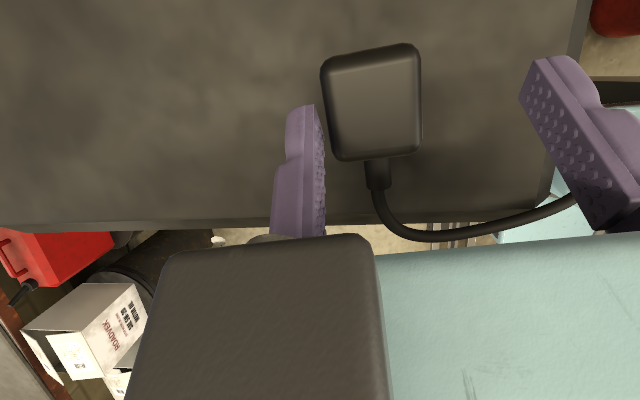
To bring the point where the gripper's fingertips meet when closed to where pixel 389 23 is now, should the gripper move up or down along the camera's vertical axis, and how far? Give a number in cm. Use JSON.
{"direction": "up", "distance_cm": 4.7}

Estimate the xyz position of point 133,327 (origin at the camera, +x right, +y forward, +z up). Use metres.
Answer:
(-0.838, 1.302, -0.573)

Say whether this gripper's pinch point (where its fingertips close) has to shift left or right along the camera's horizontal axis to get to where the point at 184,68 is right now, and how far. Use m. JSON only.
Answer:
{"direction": "left", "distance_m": 0.070}

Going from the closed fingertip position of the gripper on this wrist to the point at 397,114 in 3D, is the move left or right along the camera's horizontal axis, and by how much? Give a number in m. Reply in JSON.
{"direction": "right", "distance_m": 0.027}

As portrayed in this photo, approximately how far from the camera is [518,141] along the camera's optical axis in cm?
14.2

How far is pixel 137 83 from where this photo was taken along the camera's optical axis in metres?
0.15

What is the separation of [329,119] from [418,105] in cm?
3.2

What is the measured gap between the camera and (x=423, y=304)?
5.1cm

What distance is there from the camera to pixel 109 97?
159 millimetres

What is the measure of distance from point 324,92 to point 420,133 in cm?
3.9

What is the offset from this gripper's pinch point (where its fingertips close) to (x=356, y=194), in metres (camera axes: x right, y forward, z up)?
(0.020, 0.049, -0.029)

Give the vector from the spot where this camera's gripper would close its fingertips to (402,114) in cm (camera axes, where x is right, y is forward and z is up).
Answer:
(2.9, -1.1, -0.2)

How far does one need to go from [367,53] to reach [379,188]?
5.2 cm

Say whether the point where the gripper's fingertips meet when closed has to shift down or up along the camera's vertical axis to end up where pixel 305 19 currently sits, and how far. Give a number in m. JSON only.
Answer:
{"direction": "up", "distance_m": 0.051}

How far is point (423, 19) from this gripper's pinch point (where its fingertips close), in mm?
66

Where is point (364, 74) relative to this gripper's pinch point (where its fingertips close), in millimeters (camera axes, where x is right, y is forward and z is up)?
(15, -16, 11)

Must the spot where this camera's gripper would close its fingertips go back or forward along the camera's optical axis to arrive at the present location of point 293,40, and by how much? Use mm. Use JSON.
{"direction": "forward", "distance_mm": 22}

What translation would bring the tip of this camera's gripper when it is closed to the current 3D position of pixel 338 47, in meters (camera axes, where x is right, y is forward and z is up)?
(0.008, 0.021, 0.039)

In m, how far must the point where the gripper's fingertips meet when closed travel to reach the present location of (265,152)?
0.06

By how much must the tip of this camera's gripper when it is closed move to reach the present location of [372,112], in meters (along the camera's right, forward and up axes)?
(0.019, -0.010, -0.001)
